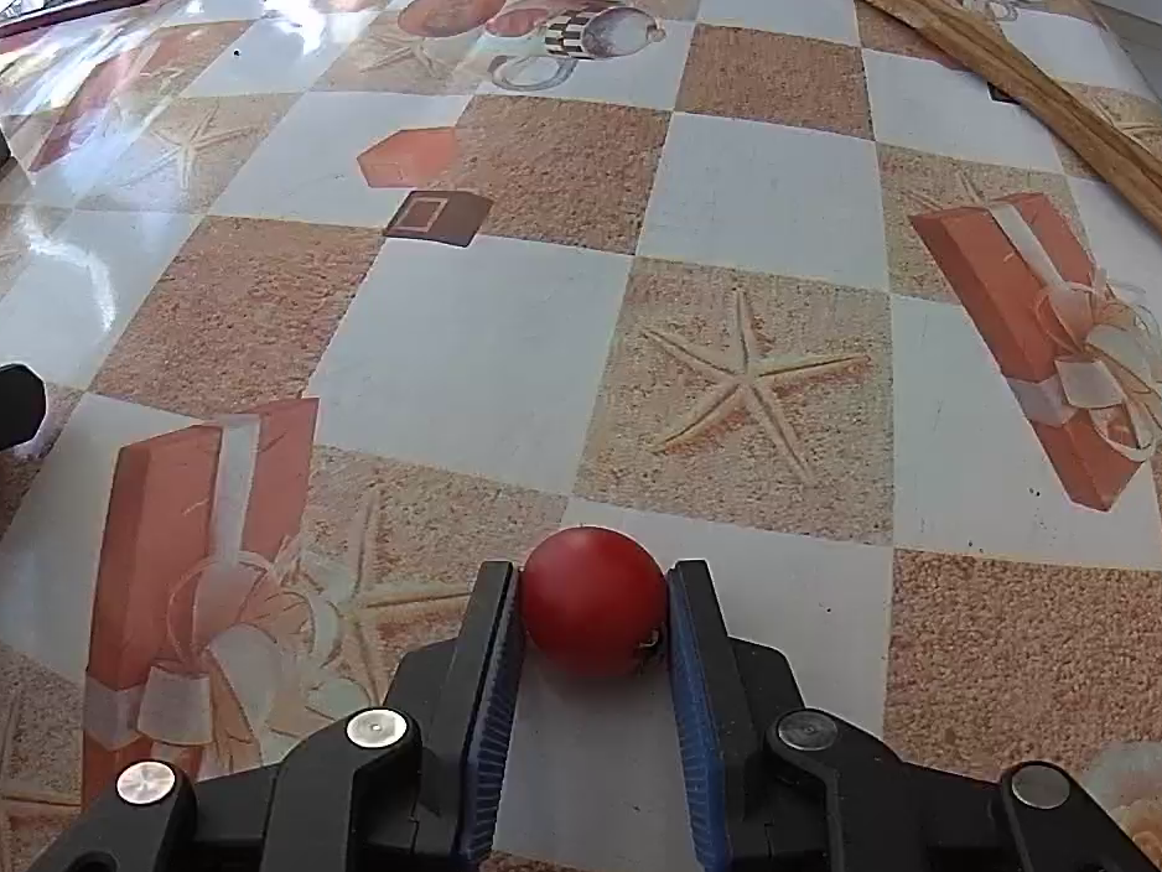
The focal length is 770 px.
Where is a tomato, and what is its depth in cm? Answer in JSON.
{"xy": [596, 595], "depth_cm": 11.0}
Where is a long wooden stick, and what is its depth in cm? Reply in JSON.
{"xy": [1153, 187], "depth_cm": 17.7}
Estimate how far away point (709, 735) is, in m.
0.077
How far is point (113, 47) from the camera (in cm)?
29.1
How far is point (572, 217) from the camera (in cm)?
19.0
